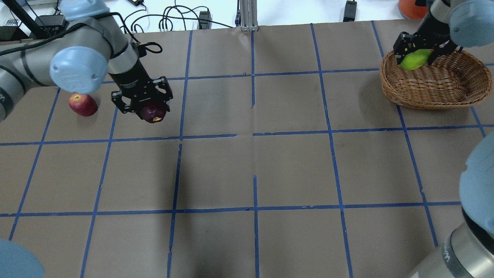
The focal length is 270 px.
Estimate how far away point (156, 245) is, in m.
0.760
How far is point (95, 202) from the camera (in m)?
0.820
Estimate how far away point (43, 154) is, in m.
0.899
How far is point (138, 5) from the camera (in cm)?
128.7
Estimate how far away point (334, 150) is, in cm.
84.6
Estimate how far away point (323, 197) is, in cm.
79.0
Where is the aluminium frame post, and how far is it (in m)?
(248, 8), 0.972 m
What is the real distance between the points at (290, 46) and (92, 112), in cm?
76.0
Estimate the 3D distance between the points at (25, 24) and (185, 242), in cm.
122.5
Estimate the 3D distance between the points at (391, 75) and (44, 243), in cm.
121.0
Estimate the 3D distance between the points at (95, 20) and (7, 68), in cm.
15.4
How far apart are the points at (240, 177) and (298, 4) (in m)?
0.873
